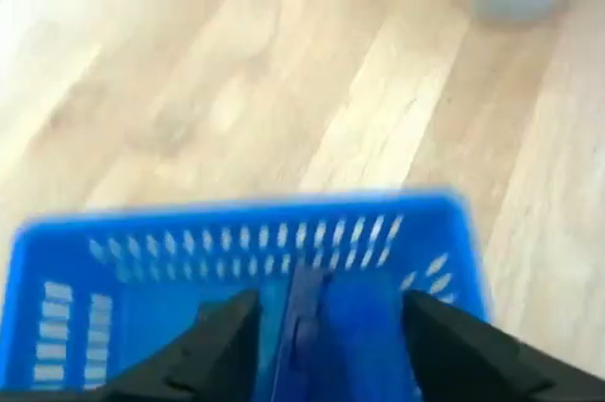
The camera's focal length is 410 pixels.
### How far away along the pointing direction is the blue basket at (115, 272) from the gripper fingertips?
(A) 6 centimetres
(B) 3 centimetres
(A)

### gripper axis vs the blue basket at (115, 272): inside 4 centimetres?
(A) Yes
(B) No
(B)

